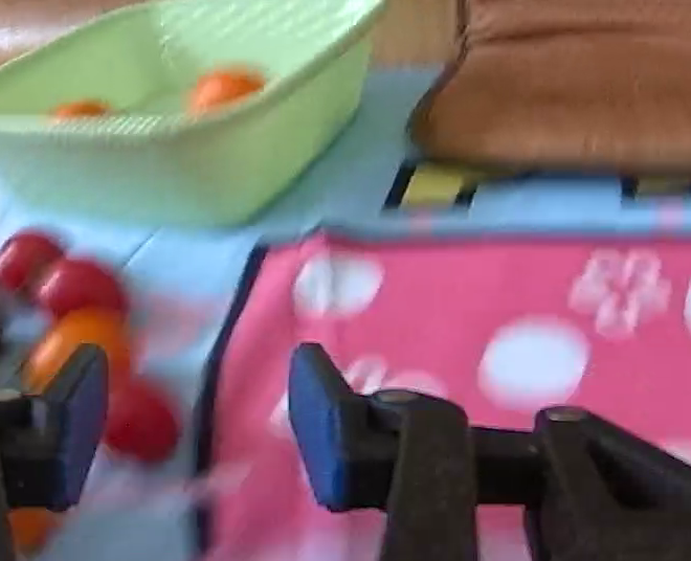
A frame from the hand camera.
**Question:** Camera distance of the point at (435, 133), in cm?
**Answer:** Approximately 32.5 centimetres

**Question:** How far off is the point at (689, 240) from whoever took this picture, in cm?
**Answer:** Approximately 24.4 centimetres

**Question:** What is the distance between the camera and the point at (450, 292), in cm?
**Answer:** Approximately 24.6 centimetres

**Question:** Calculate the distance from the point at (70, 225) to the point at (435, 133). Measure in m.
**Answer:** Approximately 0.160 metres

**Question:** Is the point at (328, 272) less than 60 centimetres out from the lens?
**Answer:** Yes

